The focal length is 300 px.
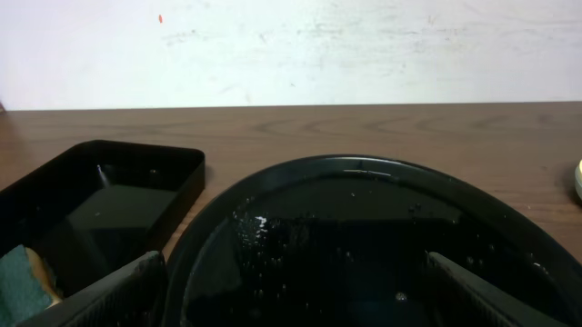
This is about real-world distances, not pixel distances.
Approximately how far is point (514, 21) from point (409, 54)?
19.3 cm

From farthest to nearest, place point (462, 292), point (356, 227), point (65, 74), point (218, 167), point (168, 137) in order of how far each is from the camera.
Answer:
1. point (65, 74)
2. point (168, 137)
3. point (218, 167)
4. point (356, 227)
5. point (462, 292)

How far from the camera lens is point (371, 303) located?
24.9 centimetres

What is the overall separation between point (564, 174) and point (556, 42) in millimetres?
322

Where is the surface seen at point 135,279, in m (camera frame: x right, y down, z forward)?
(-0.042, 0.031, 0.079)

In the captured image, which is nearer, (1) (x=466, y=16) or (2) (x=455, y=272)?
(2) (x=455, y=272)

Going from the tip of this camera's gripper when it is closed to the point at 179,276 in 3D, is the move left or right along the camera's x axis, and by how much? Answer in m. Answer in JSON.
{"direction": "left", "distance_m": 0.101}

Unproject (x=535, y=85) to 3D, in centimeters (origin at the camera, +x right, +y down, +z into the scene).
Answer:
(49.7, -16.0, 59.8)

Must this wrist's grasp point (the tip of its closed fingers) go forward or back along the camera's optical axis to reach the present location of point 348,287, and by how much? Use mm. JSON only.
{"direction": "forward", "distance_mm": 167}

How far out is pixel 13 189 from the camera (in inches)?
12.38

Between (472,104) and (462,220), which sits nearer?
(462,220)

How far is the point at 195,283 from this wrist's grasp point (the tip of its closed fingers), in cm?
20.4

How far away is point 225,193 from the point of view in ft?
1.138

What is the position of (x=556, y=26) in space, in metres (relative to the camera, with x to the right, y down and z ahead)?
(0.491, -0.255, 0.544)

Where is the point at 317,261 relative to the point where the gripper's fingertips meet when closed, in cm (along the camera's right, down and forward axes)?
(2.5, 6.0, 19.0)

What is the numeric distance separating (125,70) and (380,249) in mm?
559

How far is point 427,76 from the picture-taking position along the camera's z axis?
58.2 cm

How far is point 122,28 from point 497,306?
2.102 feet

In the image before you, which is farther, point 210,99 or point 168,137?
point 210,99

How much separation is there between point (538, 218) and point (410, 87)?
0.342m

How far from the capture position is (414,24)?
531 mm

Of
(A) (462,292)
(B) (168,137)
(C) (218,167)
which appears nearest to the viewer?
(A) (462,292)

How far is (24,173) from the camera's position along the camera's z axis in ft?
1.361

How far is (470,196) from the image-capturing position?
33.8 centimetres

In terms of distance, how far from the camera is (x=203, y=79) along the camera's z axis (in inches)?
22.58

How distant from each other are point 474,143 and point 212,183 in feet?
1.356

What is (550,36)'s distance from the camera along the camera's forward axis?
21.72 inches
